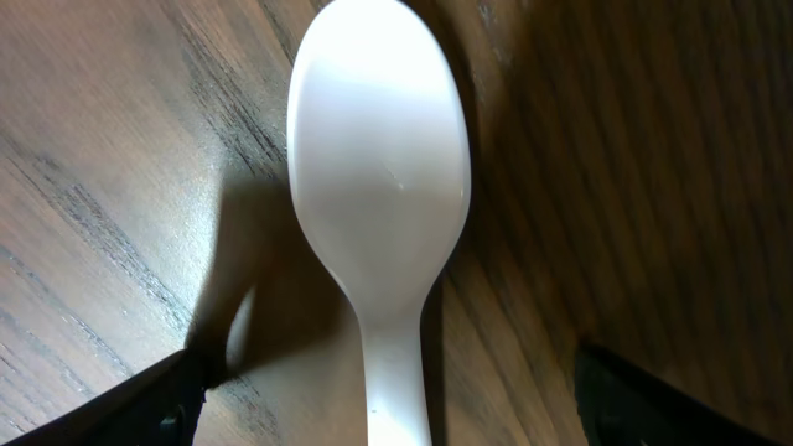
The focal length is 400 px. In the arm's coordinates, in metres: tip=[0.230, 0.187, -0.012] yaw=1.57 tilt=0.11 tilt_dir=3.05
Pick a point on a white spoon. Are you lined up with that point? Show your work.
White spoon: pixel (376, 123)
Going straight down, the gripper lands at: (395, 365)
Error right in the picture: about -0.003 m
Error up in the picture: about 0.056 m
Picture right, in the arm's axes = (cos(yaw), sin(yaw)) = (cos(1.57), sin(1.57)) = (0.001, 1.000)
Picture up, in the arm's axes = (-sin(yaw), cos(yaw)) = (-1.000, 0.001)
Move = error right * picture right + error up * picture up = -0.003 * (0.001, 1.000) + 0.056 * (-1.000, 0.001) = (-0.056, -0.003) m
New position = tip + move = (0.230, 0.187) + (-0.056, -0.003) = (0.174, 0.184) m
Length of the move = sqrt((-0.056)^2 + (-0.003)^2) = 0.056 m
Lined up (within 0.02 m)? 0.056 >= 0.02, so no
